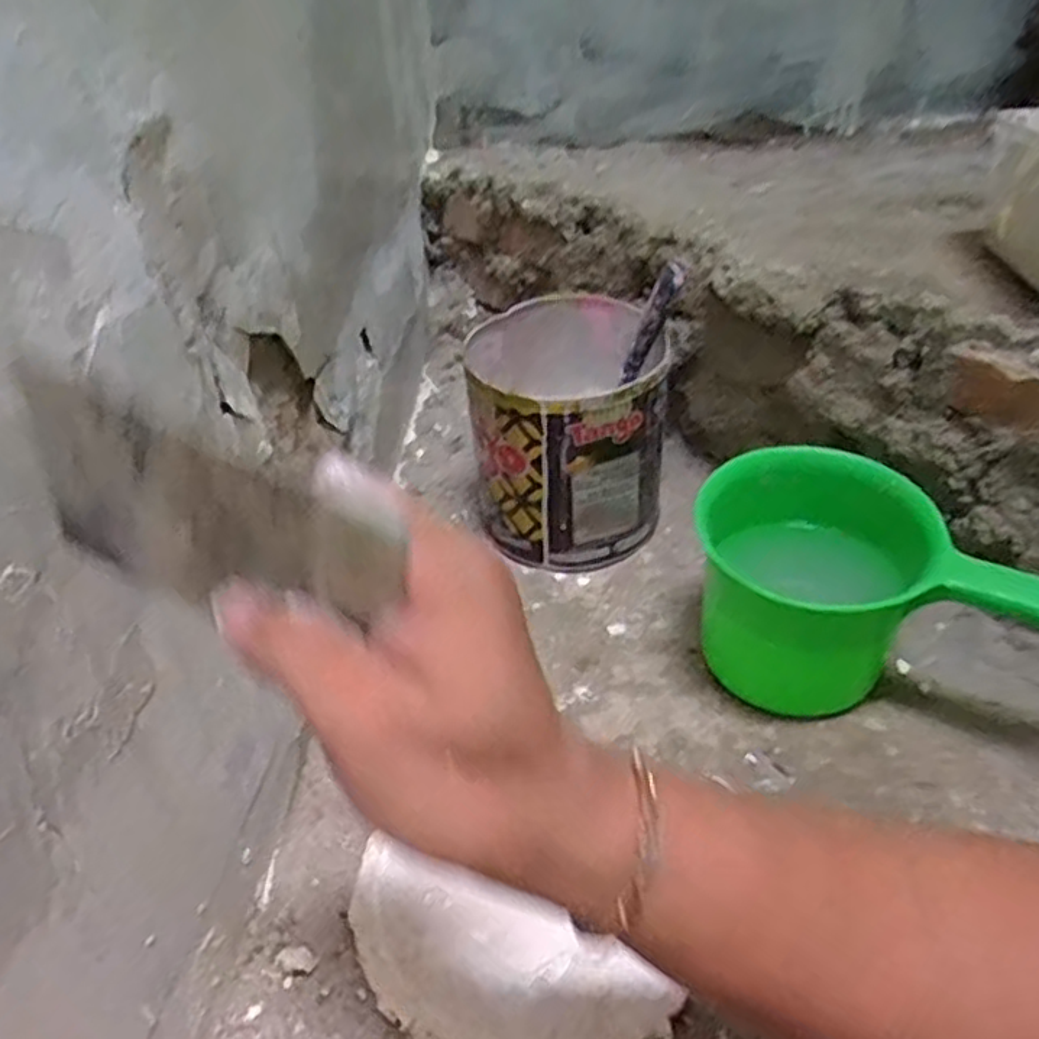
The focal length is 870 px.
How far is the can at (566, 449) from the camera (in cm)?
67.8
